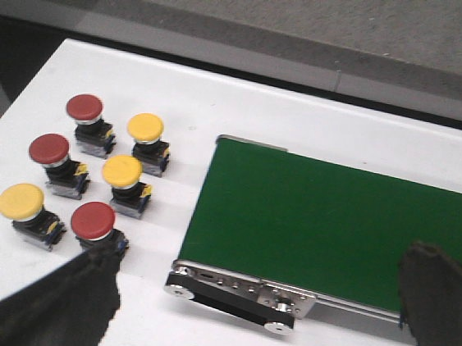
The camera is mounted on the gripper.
1. Which direction, right or left, do you sweep the red button at (92,219) to get it closer to the gripper, as the camera sees it?
Right.
2. Without any mirroring error, which side of the gripper does the red button at (92,219) show up on in the camera image, right or left?
Left.
